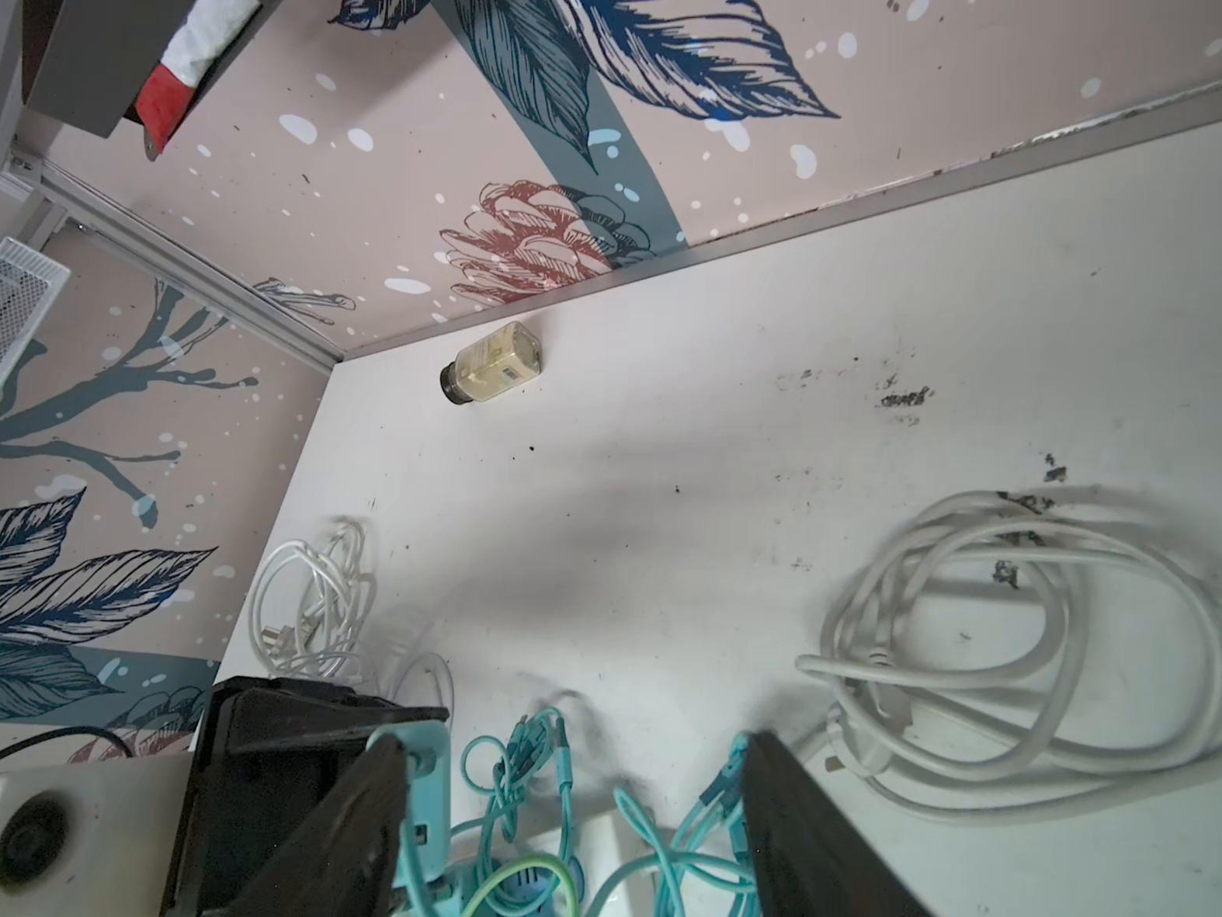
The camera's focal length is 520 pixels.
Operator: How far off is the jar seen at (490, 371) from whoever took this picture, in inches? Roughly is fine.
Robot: 20 inches.
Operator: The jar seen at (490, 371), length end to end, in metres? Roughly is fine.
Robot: 0.11 metres.
